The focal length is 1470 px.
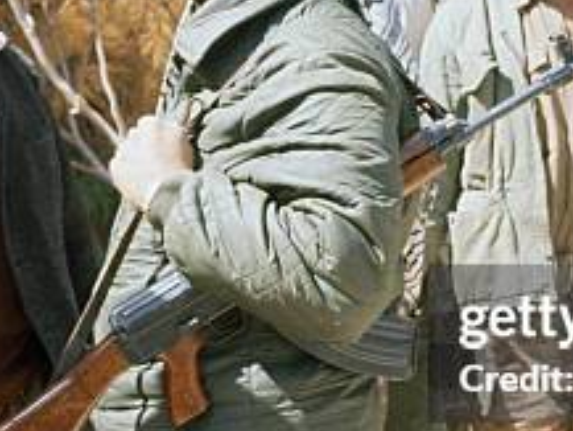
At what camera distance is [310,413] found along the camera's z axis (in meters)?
2.15

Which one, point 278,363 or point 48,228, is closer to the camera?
point 278,363

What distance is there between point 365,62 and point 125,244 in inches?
19.5

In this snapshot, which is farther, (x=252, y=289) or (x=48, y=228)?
(x=48, y=228)

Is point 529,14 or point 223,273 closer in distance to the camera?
point 223,273

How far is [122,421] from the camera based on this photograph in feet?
7.37

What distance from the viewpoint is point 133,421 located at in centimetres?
223

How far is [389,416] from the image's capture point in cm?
379

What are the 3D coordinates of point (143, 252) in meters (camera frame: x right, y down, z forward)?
(-0.22, 0.06, 2.26)

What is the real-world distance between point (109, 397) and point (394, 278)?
53 cm

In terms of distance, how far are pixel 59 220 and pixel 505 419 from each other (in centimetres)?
118

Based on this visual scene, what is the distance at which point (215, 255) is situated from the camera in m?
1.93

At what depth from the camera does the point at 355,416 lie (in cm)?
223

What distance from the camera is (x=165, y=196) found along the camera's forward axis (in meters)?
1.99

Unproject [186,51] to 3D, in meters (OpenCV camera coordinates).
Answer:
(-0.15, -0.24, 2.13)

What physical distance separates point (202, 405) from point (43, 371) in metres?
0.79

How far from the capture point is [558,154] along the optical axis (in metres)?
3.39

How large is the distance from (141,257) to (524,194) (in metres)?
1.36

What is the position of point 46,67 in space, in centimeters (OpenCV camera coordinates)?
(-80, -49, 487)

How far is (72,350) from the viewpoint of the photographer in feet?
7.53

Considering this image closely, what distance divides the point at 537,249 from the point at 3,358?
1.27m

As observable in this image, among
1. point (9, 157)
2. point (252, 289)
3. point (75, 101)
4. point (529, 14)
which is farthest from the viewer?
point (75, 101)

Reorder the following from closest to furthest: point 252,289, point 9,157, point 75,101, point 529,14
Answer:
point 252,289
point 9,157
point 529,14
point 75,101
